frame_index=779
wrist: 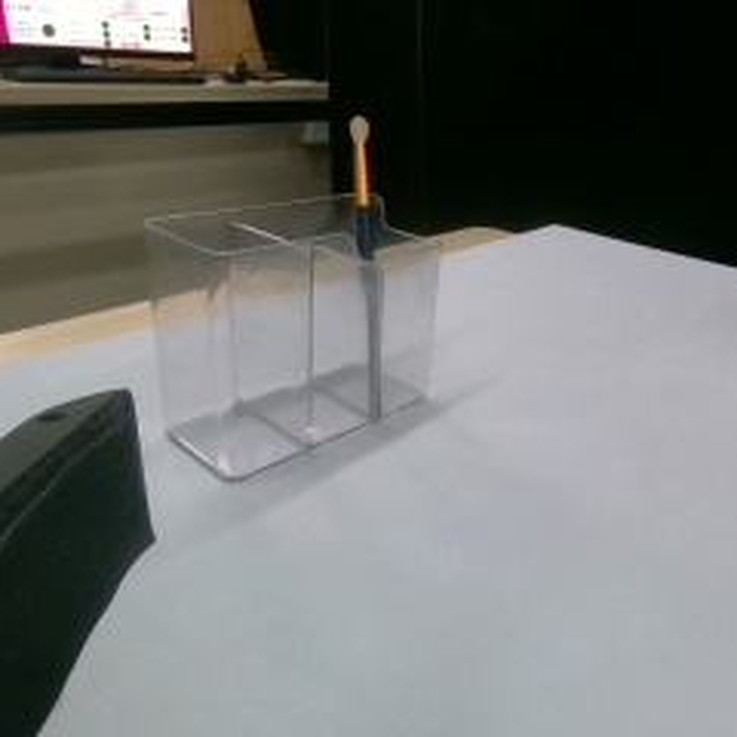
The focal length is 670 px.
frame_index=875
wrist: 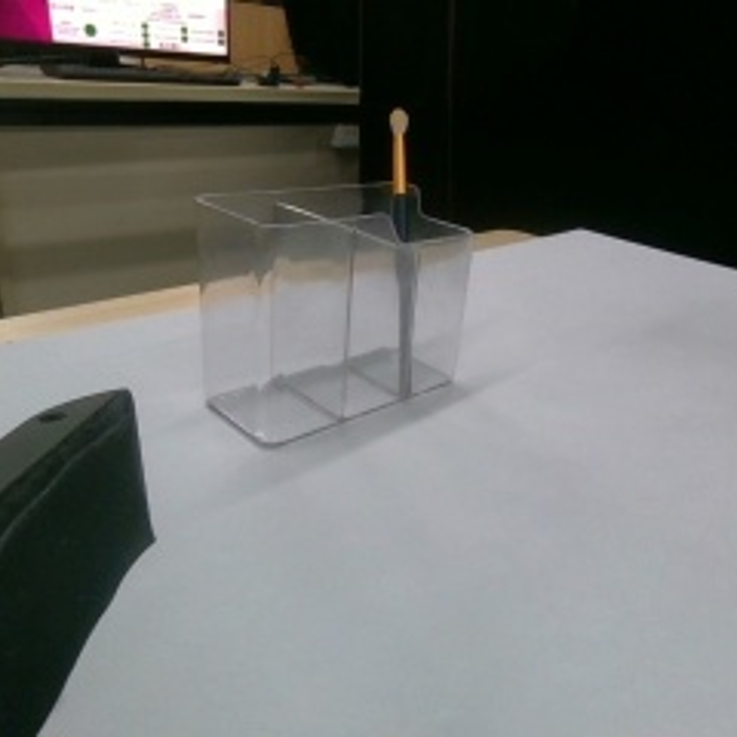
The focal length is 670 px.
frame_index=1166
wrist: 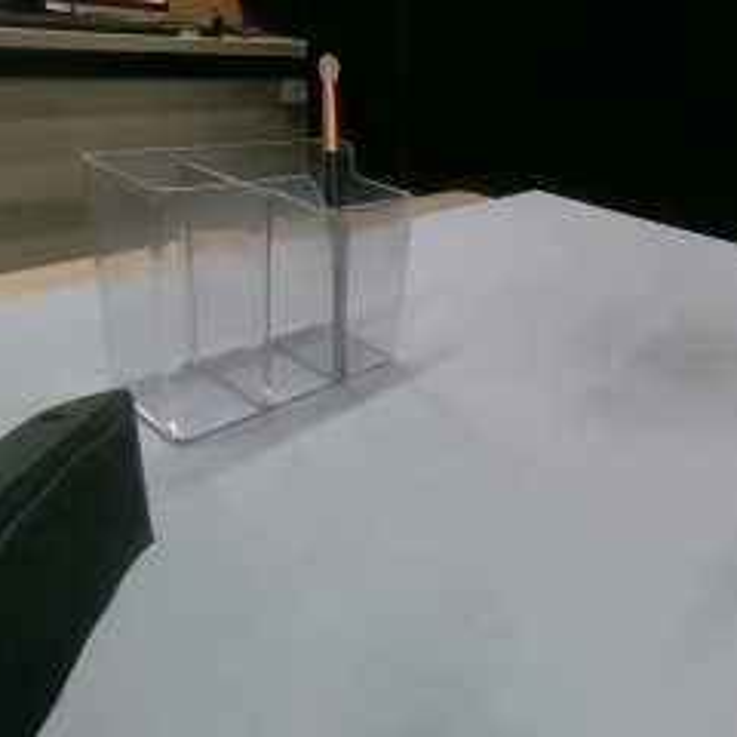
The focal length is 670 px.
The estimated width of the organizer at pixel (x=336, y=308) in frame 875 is 13.6 centimetres.
